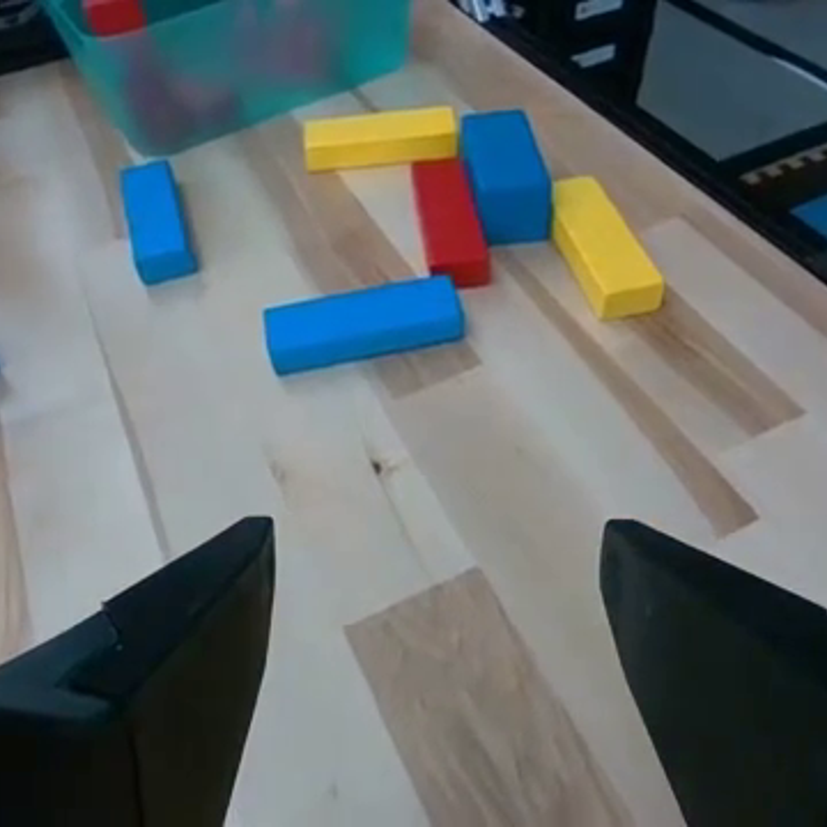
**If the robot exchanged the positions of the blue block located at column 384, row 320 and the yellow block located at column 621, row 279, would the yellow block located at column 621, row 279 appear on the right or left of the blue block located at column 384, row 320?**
left

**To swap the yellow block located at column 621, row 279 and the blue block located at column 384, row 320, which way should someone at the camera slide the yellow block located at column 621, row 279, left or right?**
left

